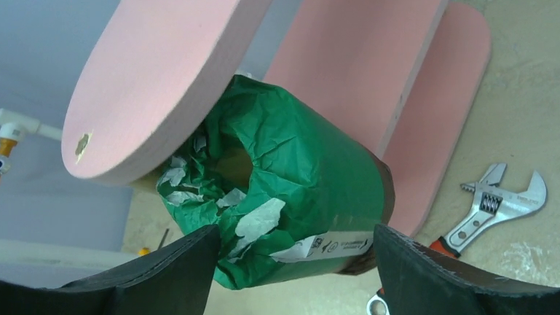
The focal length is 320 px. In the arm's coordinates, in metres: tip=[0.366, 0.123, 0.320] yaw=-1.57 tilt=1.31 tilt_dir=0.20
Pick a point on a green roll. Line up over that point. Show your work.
Green roll: at (269, 176)
Going straight down, the gripper lands at: (294, 227)
Error right in the picture ≈ -0.003 m
Error up in the picture ≈ 0.021 m
Picture right, in the arm's axes = (cos(yaw), sin(yaw)) = (cos(-1.57), sin(-1.57)) = (0.001, -1.000)
Picture up, in the arm's axes = (-sin(yaw), cos(yaw)) = (1.000, 0.001)
Move = error right × picture right + error up × picture up = -0.003 × (0.001, -1.000) + 0.021 × (1.000, 0.001) = (0.021, 0.003) m
Target = tip + move = (0.366, 0.123) + (0.021, 0.003) = (0.387, 0.126) m
Length of the move = √(0.021² + 0.003²) = 0.021 m
Lined up to begin with (within 0.02 m)? 0.021 ≥ 0.02, so no
